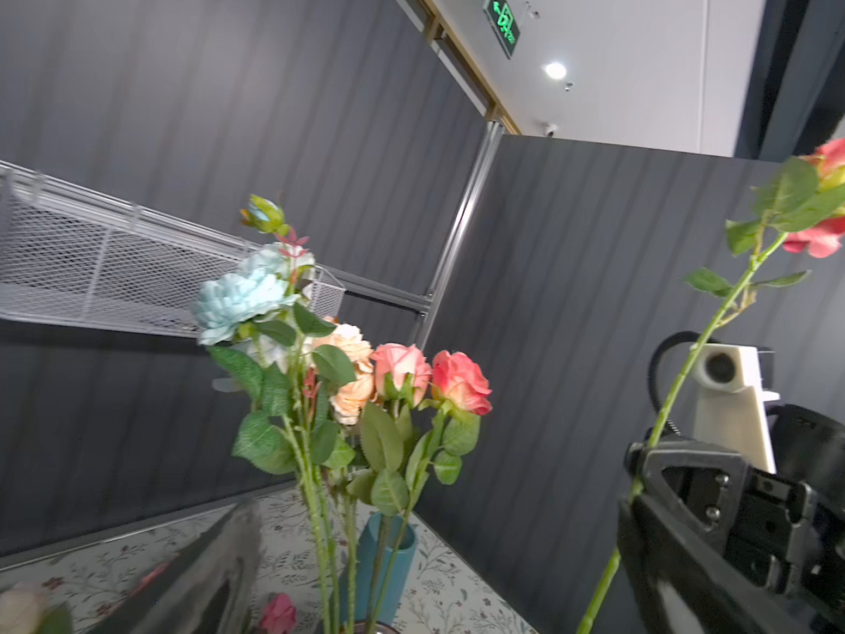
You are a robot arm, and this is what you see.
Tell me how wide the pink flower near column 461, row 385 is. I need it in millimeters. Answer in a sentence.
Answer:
The breadth of the pink flower near column 461, row 385 is about 62 millimetres.
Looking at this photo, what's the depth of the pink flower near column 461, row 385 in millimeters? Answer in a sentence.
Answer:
The estimated depth of the pink flower near column 461, row 385 from the camera is 400 millimetres.
